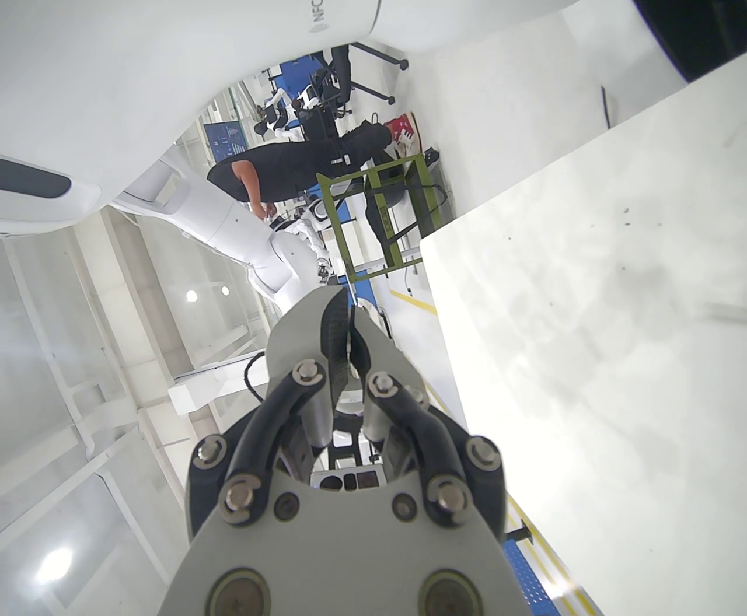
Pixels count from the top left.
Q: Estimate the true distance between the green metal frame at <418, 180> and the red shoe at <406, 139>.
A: about 57.6 cm
